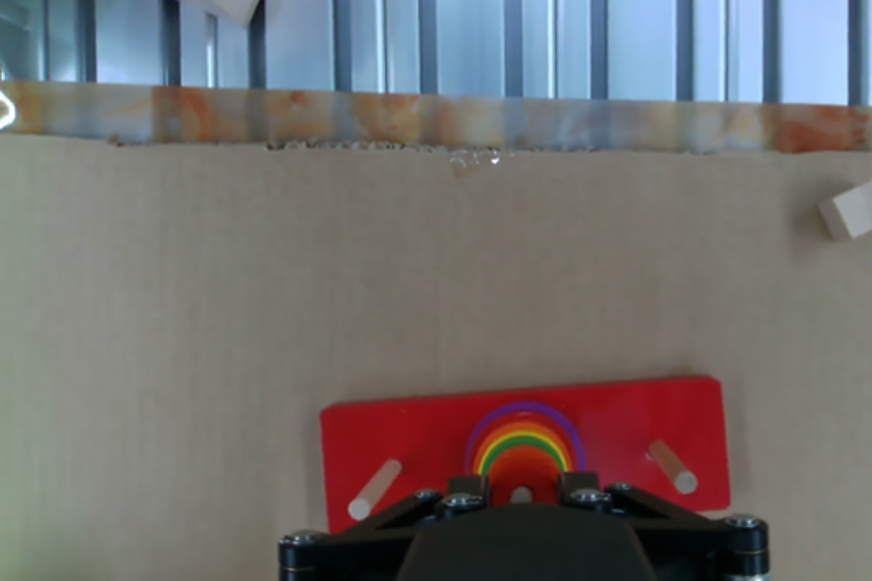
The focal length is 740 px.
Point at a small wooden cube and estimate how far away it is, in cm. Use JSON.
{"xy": [854, 211], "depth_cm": 32.1}
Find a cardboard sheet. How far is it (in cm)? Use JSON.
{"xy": [245, 284], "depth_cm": 34.4}
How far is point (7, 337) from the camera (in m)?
0.345
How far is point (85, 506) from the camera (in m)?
0.346
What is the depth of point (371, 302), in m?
0.343
